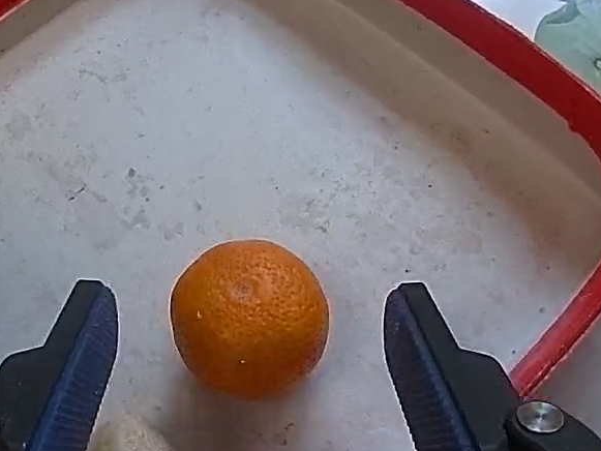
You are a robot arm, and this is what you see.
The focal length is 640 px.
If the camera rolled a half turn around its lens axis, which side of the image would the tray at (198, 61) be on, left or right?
right

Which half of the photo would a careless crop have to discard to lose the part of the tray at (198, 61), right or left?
left

